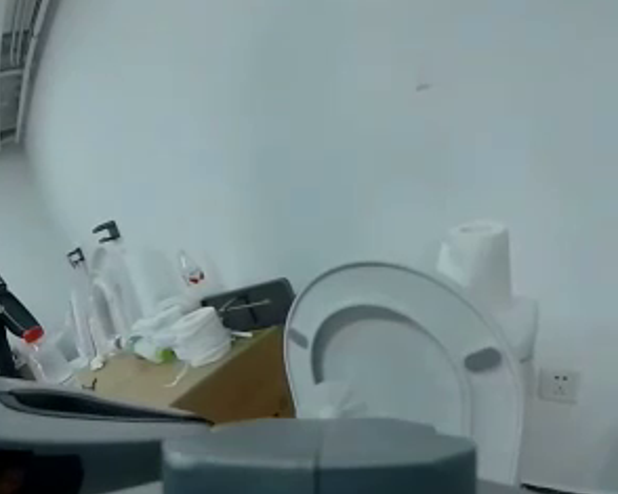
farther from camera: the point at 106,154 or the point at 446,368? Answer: The point at 106,154.
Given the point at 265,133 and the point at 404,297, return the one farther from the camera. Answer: The point at 265,133.
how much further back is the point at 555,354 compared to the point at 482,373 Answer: 0.203 m.
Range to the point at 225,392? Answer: 0.596 m.
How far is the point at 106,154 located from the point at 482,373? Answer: 1.718 m.
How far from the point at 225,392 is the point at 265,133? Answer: 0.599 m.
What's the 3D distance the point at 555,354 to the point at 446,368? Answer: 0.366 m.
